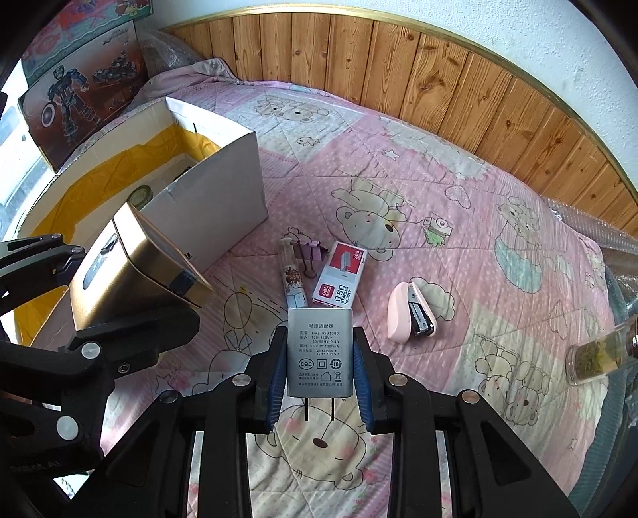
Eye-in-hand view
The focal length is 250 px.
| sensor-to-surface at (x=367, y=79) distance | 38.4cm |
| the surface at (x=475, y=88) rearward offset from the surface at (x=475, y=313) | 6.3cm |
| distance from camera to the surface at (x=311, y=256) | 24.6cm |
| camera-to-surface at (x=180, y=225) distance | 18.2cm |
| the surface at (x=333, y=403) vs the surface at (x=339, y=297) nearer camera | The surface at (x=333, y=403) |
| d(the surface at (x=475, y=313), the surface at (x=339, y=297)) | 15.5cm |
